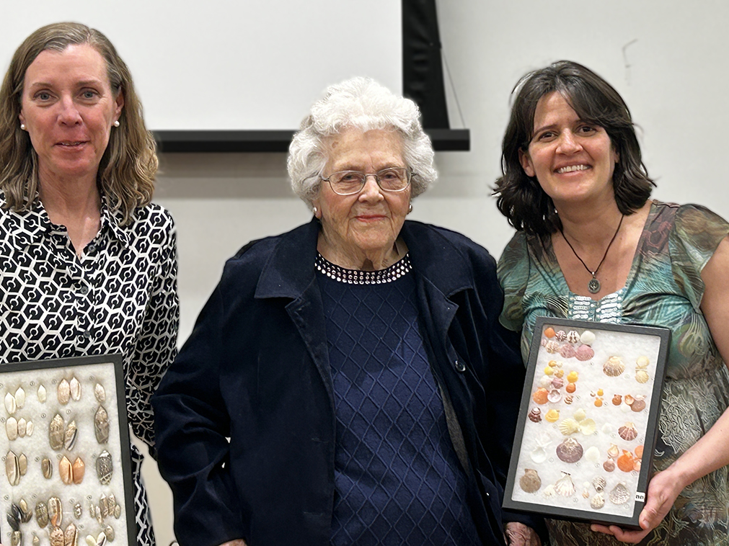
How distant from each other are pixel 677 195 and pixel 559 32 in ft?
2.73

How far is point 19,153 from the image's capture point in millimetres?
1904

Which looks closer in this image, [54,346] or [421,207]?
[54,346]

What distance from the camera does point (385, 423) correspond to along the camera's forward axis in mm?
1839

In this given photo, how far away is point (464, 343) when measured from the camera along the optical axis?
1945mm

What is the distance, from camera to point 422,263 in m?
2.01

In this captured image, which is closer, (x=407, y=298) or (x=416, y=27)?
(x=407, y=298)

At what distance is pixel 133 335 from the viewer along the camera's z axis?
1929mm

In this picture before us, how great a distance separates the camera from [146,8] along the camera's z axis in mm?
3128

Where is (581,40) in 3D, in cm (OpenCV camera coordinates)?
(89, -95, 342)

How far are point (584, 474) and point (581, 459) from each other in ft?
0.10

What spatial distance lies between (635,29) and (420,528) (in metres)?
2.44

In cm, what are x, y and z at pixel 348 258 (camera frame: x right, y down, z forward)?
(-4, -3, 202)

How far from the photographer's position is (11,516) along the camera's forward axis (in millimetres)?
1673

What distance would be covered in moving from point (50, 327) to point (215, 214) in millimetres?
1543

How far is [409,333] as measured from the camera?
6.37 feet

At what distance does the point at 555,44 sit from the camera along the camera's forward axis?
3423 millimetres

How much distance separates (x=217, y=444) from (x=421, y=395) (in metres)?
0.49

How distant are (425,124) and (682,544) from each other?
1.91 metres

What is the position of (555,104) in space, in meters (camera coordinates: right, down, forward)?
(0.43, -0.38, 1.89)
